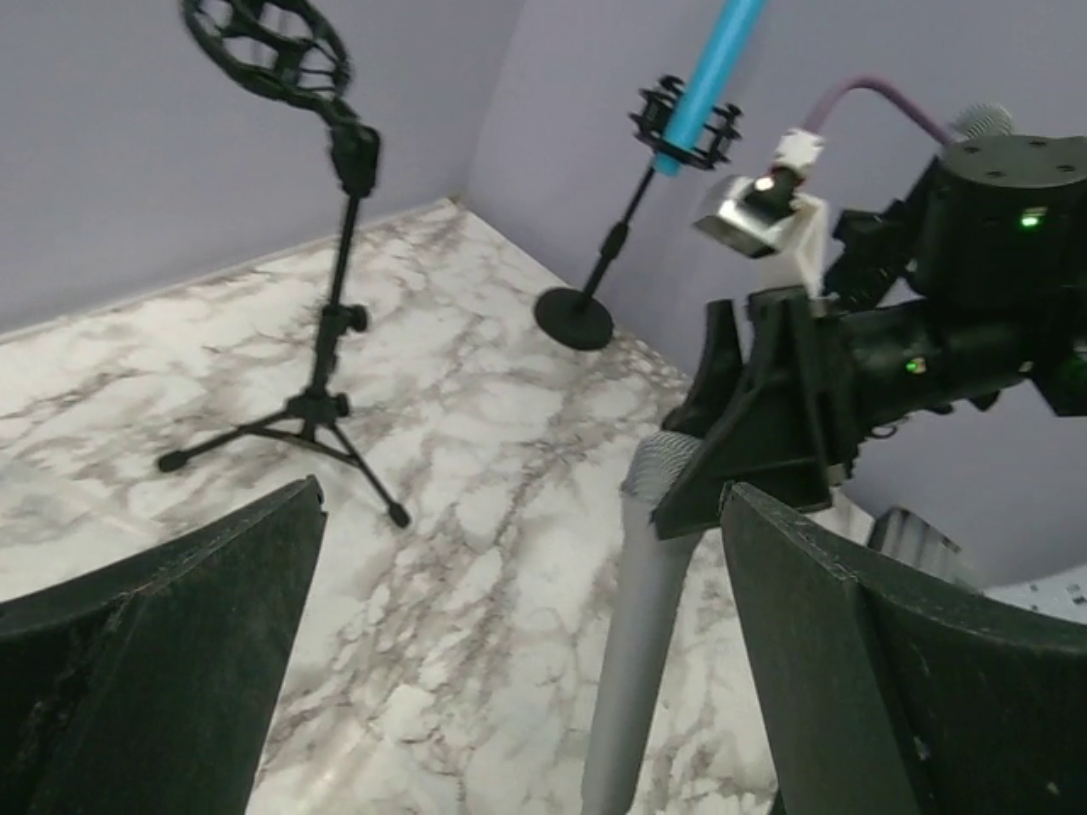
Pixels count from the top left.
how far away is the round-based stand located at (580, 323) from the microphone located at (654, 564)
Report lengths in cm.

56.4

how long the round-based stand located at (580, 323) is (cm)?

10.4

